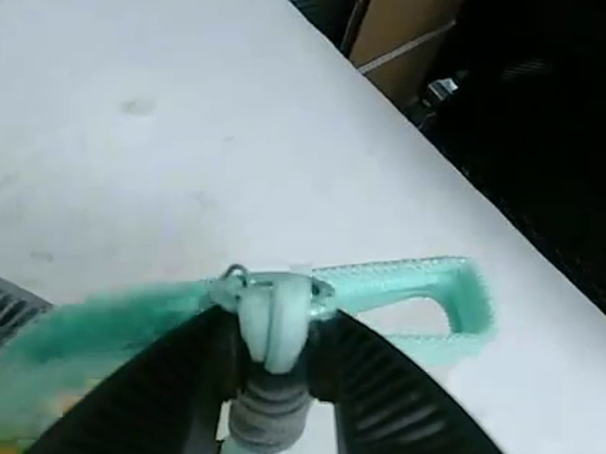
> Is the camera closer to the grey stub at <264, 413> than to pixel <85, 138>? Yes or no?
yes
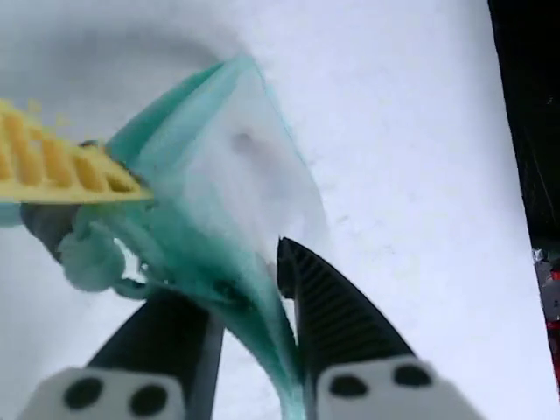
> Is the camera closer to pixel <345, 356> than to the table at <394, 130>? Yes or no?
yes
